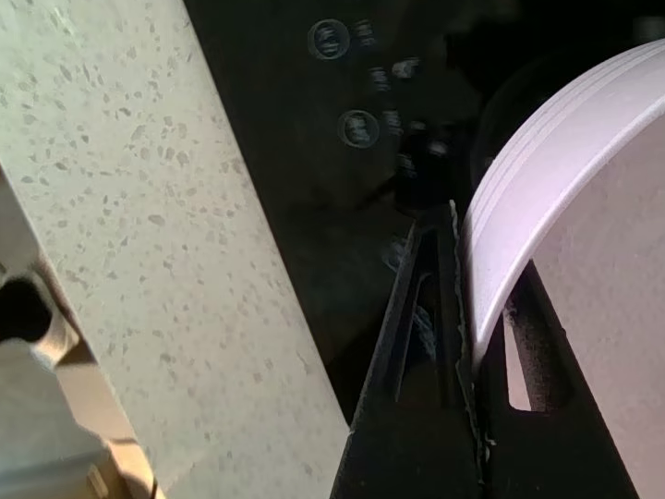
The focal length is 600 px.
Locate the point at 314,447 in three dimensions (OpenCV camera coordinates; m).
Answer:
(-0.008, 0.089, 0.271)

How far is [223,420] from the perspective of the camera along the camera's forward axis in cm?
27.2

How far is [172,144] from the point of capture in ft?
0.82

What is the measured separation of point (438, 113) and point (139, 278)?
142 mm

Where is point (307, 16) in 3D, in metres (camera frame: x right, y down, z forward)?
(-0.009, -0.084, 0.219)

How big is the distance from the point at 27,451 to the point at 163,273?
5.246 feet

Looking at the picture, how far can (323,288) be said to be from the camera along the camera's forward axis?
0.793 feet

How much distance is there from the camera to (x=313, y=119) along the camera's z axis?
22.6 centimetres

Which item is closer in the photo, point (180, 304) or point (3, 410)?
point (180, 304)

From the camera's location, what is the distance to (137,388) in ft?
0.89

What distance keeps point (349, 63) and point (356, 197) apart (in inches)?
1.94

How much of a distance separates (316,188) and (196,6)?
0.08 meters

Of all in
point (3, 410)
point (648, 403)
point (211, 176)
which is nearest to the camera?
point (648, 403)

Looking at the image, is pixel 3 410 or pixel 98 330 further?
pixel 3 410

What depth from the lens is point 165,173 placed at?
25.5 cm

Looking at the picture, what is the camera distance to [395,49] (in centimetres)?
21.7

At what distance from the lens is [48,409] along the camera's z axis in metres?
1.58

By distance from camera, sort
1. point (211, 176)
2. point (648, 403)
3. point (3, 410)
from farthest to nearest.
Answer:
point (3, 410), point (211, 176), point (648, 403)

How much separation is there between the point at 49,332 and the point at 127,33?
1407 millimetres

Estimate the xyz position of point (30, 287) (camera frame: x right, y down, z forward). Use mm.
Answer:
(-710, 91, 1494)

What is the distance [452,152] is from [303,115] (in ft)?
0.19

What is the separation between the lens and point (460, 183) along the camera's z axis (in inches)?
8.88
